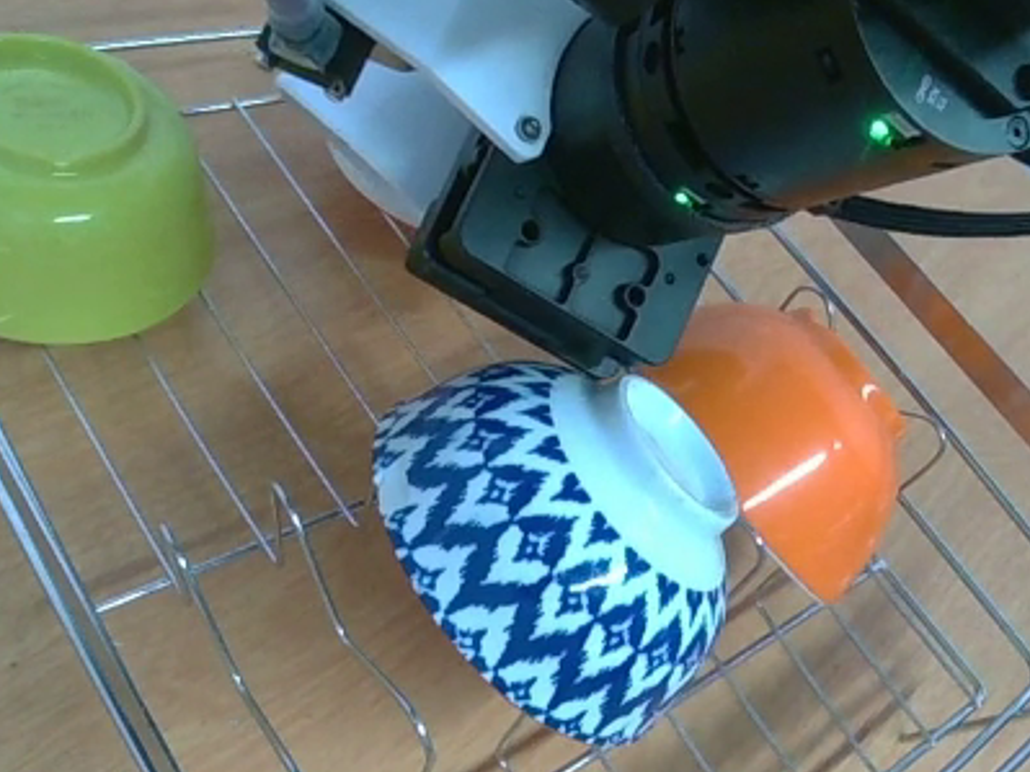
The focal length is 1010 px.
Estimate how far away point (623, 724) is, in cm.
26.0
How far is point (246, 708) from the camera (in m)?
0.313
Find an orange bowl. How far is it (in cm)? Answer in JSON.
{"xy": [796, 416], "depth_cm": 30.8}
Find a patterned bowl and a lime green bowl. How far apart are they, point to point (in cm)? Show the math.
Patterned bowl: pixel (556, 502), depth: about 23.9 cm
Lime green bowl: pixel (34, 171), depth: about 30.2 cm
Offset across the image: about 18.4 cm
Depth offset = 30.2 - 23.9 = 6.3 cm
Total distance = sqrt(offset across the image^2 + depth offset^2) = sqrt(18.4^2 + 6.3^2) = 19.4 cm
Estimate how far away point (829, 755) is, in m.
0.379
